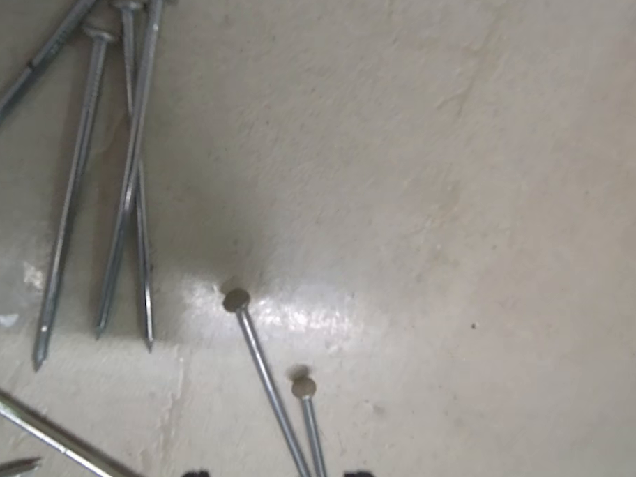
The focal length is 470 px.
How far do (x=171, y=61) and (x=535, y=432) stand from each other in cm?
17.0

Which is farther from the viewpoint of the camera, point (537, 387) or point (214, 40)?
point (537, 387)

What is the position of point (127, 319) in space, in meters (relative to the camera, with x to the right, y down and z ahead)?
(-0.047, 0.018, 0.111)

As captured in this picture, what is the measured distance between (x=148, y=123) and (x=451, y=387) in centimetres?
11.9

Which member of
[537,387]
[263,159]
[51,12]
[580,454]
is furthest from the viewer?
[580,454]

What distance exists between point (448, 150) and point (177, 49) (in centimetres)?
7.0

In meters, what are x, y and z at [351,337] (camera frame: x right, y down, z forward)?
(0.009, 0.026, 0.134)

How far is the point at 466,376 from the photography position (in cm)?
15.5

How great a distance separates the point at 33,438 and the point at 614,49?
0.580 ft

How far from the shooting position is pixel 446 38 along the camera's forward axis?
111 millimetres

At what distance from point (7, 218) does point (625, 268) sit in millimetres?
177

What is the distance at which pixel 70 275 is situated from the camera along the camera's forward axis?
10.3 cm

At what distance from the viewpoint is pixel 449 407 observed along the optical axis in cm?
15.8

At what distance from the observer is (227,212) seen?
10.9 centimetres

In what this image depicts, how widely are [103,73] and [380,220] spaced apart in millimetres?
72

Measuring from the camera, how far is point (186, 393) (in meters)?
0.124

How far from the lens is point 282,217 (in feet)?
0.375

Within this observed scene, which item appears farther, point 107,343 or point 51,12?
point 107,343

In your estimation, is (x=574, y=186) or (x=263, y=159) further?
(x=574, y=186)

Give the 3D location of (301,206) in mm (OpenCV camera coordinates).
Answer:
(-5, -8, 115)

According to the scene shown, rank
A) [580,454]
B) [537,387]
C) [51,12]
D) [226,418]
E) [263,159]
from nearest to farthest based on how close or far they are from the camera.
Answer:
[51,12]
[263,159]
[226,418]
[537,387]
[580,454]

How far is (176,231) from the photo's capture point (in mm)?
107

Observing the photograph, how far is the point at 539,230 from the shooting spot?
0.142 m
